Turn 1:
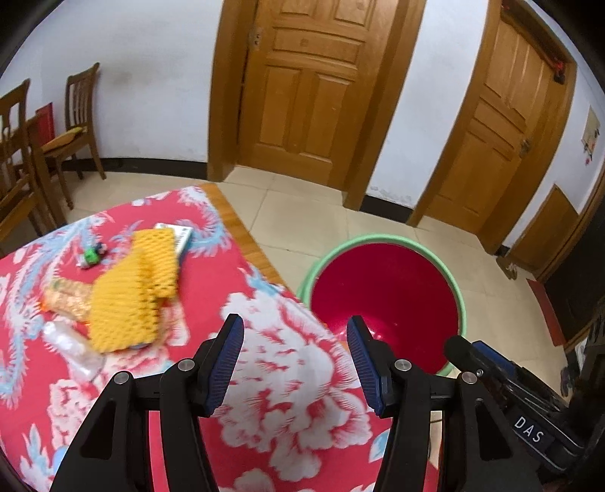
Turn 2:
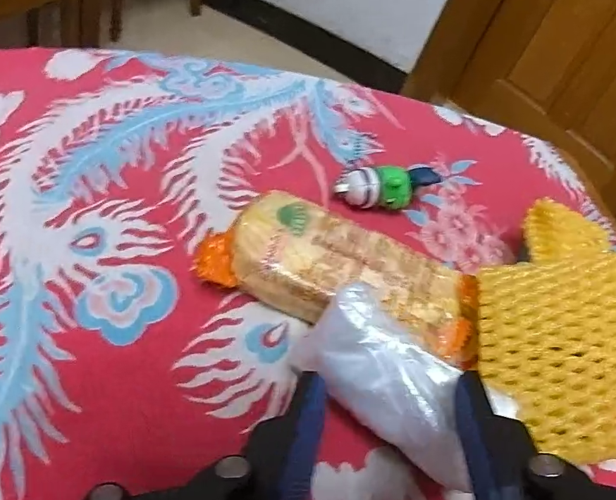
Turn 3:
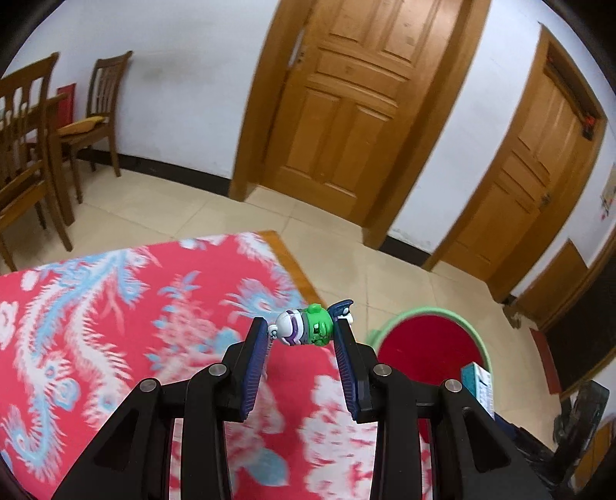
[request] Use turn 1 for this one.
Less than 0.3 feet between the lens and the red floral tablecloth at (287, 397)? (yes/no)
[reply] no
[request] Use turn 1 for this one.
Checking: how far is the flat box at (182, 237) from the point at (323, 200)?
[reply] Approximately 4.1 feet.
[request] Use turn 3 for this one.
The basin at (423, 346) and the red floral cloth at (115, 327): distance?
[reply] Roughly 1.7 feet.
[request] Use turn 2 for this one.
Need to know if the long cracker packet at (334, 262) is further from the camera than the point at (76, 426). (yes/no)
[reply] yes
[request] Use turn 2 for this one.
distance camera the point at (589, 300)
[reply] 0.4 feet or so.
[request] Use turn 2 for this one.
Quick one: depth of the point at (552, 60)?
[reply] 4.0 feet, roughly.
